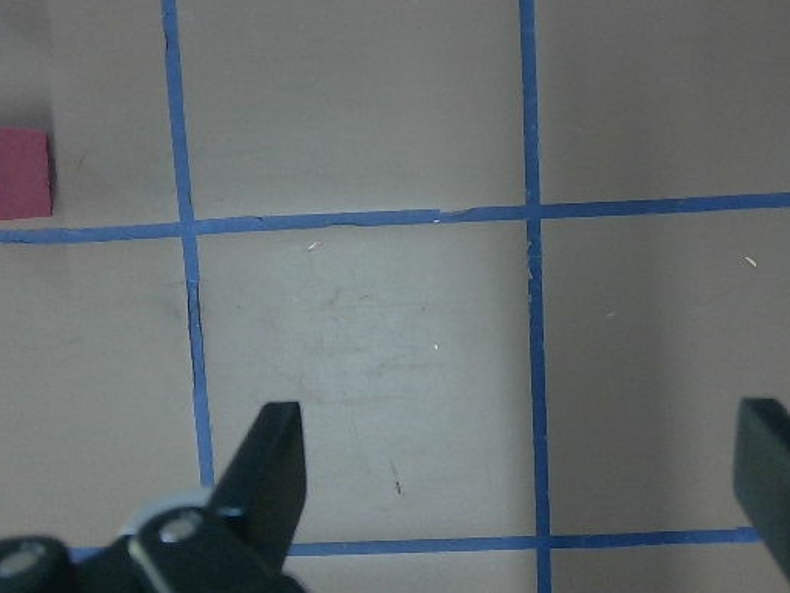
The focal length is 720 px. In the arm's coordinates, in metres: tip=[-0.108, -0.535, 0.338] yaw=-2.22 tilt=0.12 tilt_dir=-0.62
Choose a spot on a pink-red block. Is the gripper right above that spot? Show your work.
Pink-red block: pixel (5, 174)
Where the gripper would land: (497, 255)
Error right in the picture ≈ -0.314 m
Error up in the picture ≈ 0.061 m
Picture right, in the arm's axes = (cos(yaw), sin(yaw)) = (cos(-2.22), sin(-2.22)) = (-0.605, -0.797)
Picture up, in the arm's axes = (-sin(yaw), cos(yaw)) = (0.797, -0.605)
Move = error right · picture right + error up · picture up = -0.314 · (-0.605, -0.797) + 0.061 · (0.797, -0.605) = (0.239, 0.213) m
Goal = tip + move = (-0.108, -0.535) + (0.239, 0.213) = (0.131, -0.322) m
Distance to move = √(0.239² + 0.213²) = 0.320 m
Lined up (within 0.02 m)? 0.320 ≥ 0.02, so no
